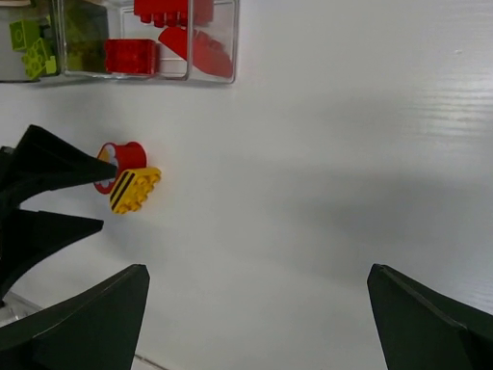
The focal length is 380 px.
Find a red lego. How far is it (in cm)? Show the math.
Position in the image: (128, 55)
Endpoints: (131, 39), (131, 73)
Apparent span = 73 − 39 = 34 px
True span ≈ 3.0 cm
Distance = focal length × true span / apparent span = 380 × 3.0 / 34 = 33.5 cm
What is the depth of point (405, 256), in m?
0.287
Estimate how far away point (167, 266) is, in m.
0.428
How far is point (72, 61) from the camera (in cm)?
36.9
